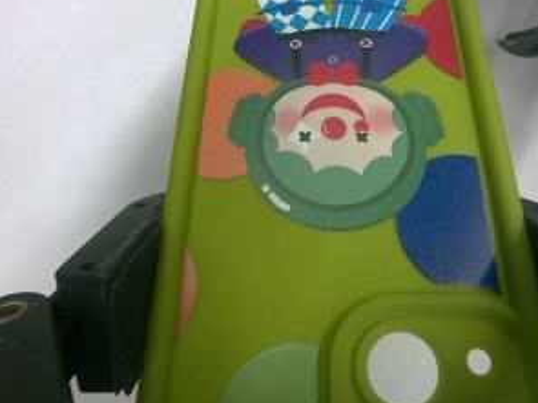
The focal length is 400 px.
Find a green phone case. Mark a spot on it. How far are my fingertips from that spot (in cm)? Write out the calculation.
Where the fingertips would meet: pixel (330, 215), depth ≈ 11.4 cm
Green phone case: pixel (347, 294), depth ≈ 7.1 cm
Forward = object depth − fingertip depth = 7.1 − 11.4 = -4.3 cm
Right of the fingertips ≈ -0.1 cm
Down from the fingertips ≈ 1.1 cm
Straight-line distance = √(forward² + right² + down²) = √((-4.3)² + (-0.1)² + 1.1²) = 4.4 cm
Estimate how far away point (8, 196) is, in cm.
17.6
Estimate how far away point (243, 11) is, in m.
0.097
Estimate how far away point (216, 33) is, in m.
0.095
